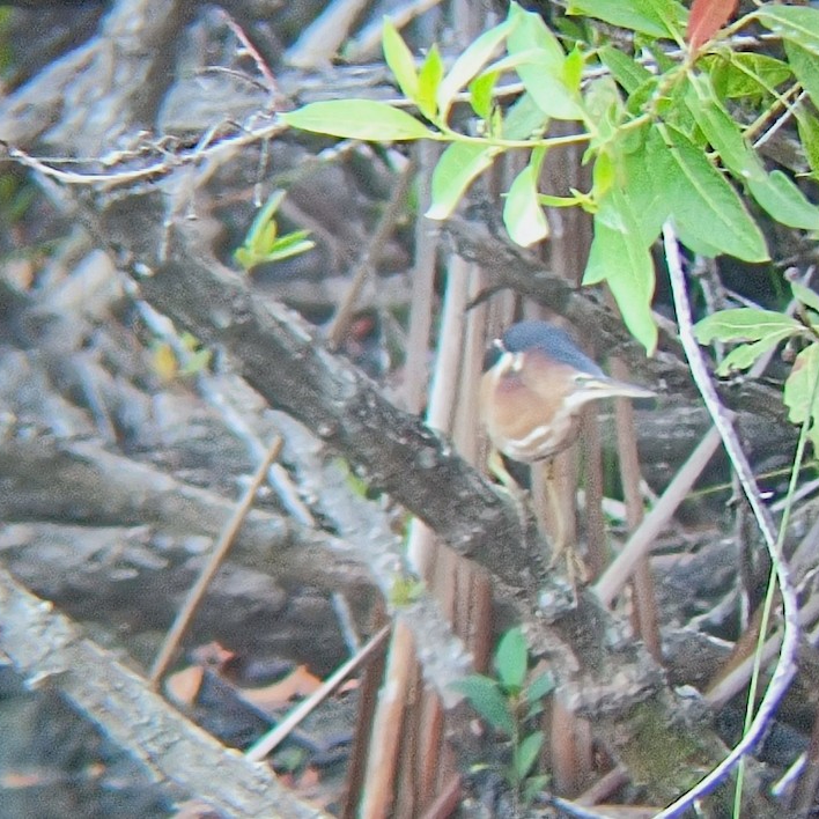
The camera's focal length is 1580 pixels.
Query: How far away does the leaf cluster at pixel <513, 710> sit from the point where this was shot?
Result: 110.6 centimeters.
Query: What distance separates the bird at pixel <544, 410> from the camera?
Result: 101.2 centimeters.
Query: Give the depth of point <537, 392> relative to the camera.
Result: 101.5 centimeters.
